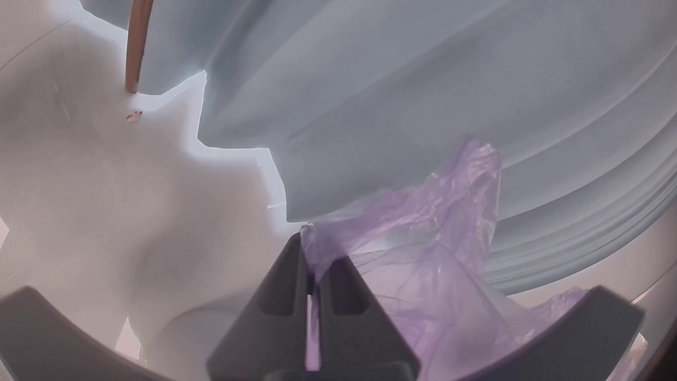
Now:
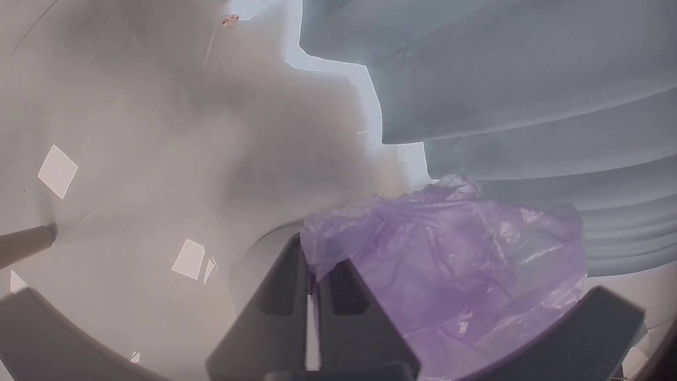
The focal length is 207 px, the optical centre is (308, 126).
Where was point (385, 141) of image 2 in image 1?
[289, 219]
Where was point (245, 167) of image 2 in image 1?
[151, 256]
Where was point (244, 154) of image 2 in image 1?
[149, 244]
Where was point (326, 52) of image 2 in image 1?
[224, 141]
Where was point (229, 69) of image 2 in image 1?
[134, 163]
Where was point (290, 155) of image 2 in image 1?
[194, 242]
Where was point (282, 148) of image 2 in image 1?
[185, 236]
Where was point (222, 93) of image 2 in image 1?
[126, 187]
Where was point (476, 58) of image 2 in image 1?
[353, 143]
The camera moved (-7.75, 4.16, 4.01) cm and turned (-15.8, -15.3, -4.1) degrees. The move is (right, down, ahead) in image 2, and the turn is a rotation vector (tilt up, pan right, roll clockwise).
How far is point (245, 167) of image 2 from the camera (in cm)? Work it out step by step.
In image 1: (151, 256)
Lens distortion: too large to triangulate
Depth ≈ 26.9 cm
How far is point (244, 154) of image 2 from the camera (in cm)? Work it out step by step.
In image 1: (149, 244)
Lens distortion: too large to triangulate
Depth ≈ 27.2 cm
